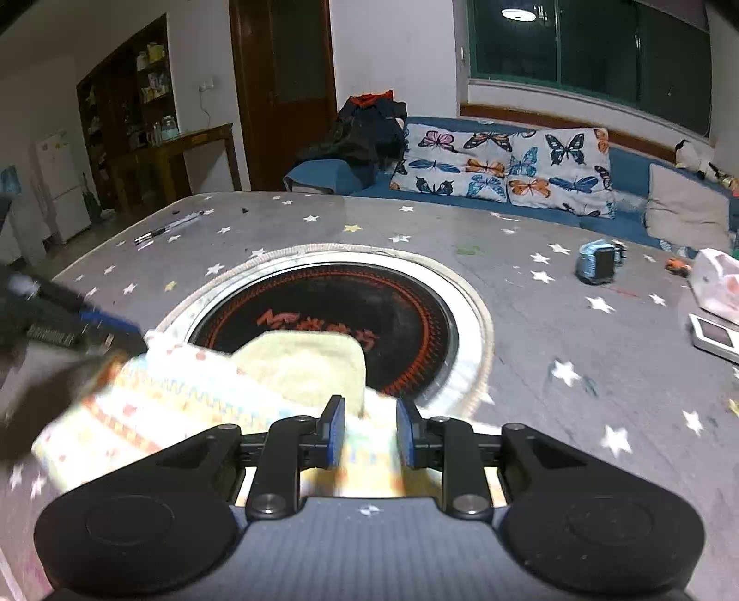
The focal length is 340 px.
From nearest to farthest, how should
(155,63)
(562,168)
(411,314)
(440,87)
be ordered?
(411,314) < (562,168) < (440,87) < (155,63)

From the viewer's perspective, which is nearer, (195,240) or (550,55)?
(195,240)

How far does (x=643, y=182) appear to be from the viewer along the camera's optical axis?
4.207ft

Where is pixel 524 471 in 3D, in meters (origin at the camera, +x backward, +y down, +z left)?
(-0.062, 0.032, -0.033)

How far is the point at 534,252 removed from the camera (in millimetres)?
377

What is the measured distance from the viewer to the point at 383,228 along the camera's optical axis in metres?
0.447

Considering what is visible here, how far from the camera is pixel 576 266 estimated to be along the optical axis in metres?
0.347

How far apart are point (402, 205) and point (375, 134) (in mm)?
1236

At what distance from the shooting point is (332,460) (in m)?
0.090

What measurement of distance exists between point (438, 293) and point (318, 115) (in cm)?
224.6

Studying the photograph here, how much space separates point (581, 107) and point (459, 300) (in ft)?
7.809

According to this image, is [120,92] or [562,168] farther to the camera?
[120,92]

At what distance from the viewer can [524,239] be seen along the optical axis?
0.409m

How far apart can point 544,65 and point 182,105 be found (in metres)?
2.958

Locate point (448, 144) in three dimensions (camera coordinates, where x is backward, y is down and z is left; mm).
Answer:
(-1595, -917, -417)

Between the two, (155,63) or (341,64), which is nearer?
(341,64)

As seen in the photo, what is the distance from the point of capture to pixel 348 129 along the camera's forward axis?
1.454m

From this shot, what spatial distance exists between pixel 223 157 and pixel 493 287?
2829 mm

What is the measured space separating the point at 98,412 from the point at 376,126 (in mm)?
1714

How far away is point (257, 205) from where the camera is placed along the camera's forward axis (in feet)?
1.883

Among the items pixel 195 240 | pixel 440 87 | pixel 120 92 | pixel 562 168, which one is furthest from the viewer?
pixel 120 92

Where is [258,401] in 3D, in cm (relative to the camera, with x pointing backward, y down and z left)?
(-19.7, 4.9, 6.6)

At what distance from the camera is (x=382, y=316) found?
0.297m
